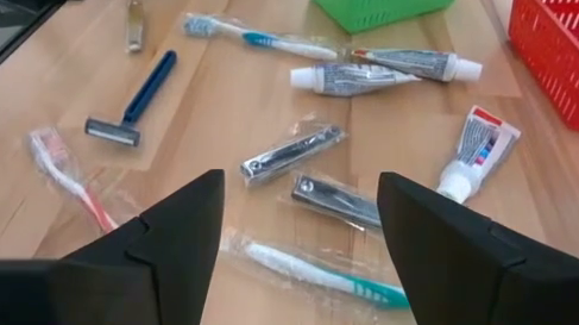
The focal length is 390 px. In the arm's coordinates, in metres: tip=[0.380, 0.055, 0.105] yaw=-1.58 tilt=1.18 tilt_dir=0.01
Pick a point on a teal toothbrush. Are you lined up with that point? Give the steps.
Teal toothbrush: pixel (315, 273)
Where the gripper would land if lowered vertically: below the image
Offset right in the image ≈ 0.007 m
Offset up in the image ≈ 0.027 m
Image right, in the arm's axes = (cos(yaw), sin(yaw)) = (cos(-1.58), sin(-1.58)) = (-0.009, -1.000)
Image up, in the arm's axes = (-sin(yaw), cos(yaw)) = (1.000, -0.009)
Move = offset right × image right + offset up × image up = 0.007 × (-0.009, -1.000) + 0.027 × (1.000, -0.009) = (0.027, -0.007) m
Goal = tip + move = (0.380, 0.055) + (0.027, -0.007) = (0.407, 0.048) m
Distance to move = √(0.027² + (-0.007)²) = 0.028 m
Lined up (within 0.02 m)? 0.028 ≥ 0.02, so no
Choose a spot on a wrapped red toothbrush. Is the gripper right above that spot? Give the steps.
Wrapped red toothbrush: pixel (71, 179)
Where the gripper would land if lowered vertically: below the image
Offset right in the image ≈ -0.153 m
Offset up in the image ≈ 0.094 m
Image right, in the arm's axes = (cos(yaw), sin(yaw)) = (cos(-1.58), sin(-1.58)) = (-0.009, -1.000)
Image up, in the arm's axes = (-sin(yaw), cos(yaw)) = (1.000, -0.009)
Move = offset right × image right + offset up × image up = -0.153 × (-0.009, -1.000) + 0.094 × (1.000, -0.009) = (0.095, 0.152) m
Goal = tip + move = (0.380, 0.055) + (0.095, 0.152) = (0.475, 0.207) m
Distance to move = √(0.095² + 0.152²) = 0.179 m
Lined up (within 0.02 m)? 0.179 ≥ 0.02, so no
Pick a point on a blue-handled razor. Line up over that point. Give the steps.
Blue-handled razor: pixel (146, 93)
Where the gripper would land if lowered vertically: below the image
Offset right in the image ≈ -0.120 m
Offset up in the image ≈ 0.176 m
Image right, in the arm's axes = (cos(yaw), sin(yaw)) = (cos(-1.58), sin(-1.58)) = (-0.009, -1.000)
Image up, in the arm's axes = (-sin(yaw), cos(yaw)) = (1.000, -0.009)
Move = offset right × image right + offset up × image up = -0.120 × (-0.009, -1.000) + 0.176 × (1.000, -0.009) = (0.177, 0.118) m
Goal = tip + move = (0.380, 0.055) + (0.177, 0.118) = (0.557, 0.173) m
Distance to move = √(0.177² + 0.118²) = 0.213 m
Already lined up (within 0.02 m)? 0.213 ≥ 0.02, so no
